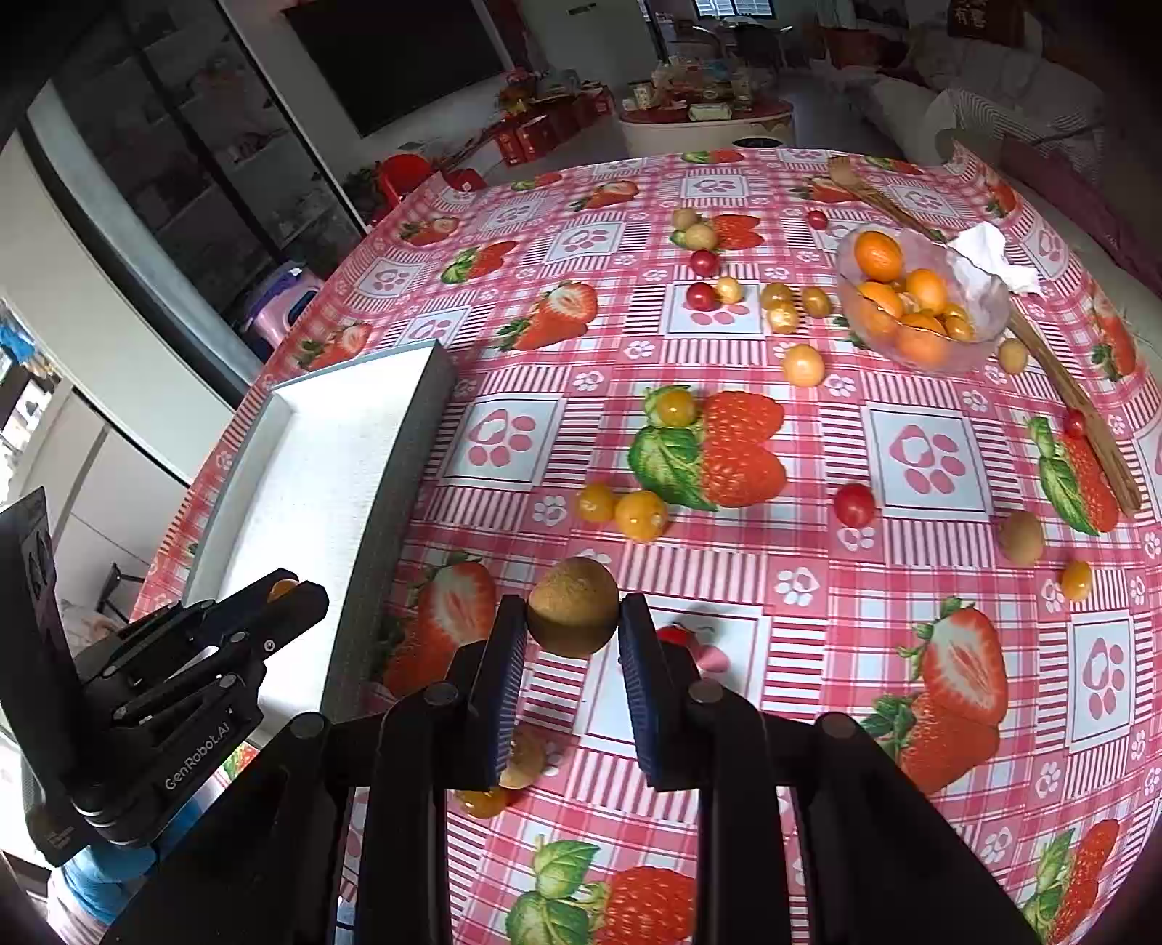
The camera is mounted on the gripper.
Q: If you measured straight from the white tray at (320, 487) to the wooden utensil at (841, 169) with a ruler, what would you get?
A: 61.5 centimeters
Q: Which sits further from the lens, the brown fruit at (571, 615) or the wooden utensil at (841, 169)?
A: the wooden utensil
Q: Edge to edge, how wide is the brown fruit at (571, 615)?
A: 2.7 centimeters
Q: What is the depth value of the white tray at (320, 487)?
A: 30.5 centimeters
